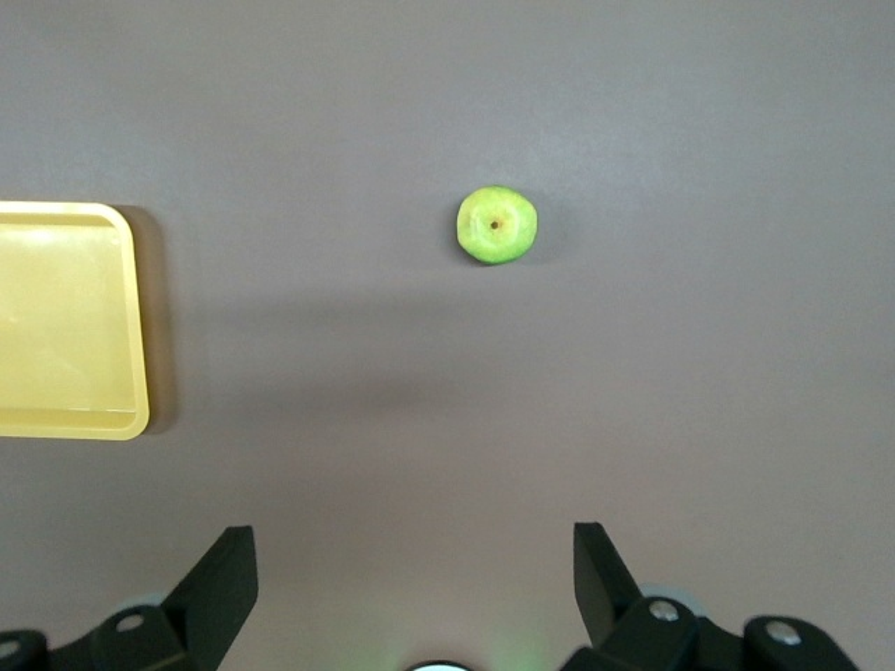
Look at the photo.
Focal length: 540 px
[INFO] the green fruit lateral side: right
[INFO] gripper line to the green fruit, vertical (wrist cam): 128 millimetres up
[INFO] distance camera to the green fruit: 502 millimetres
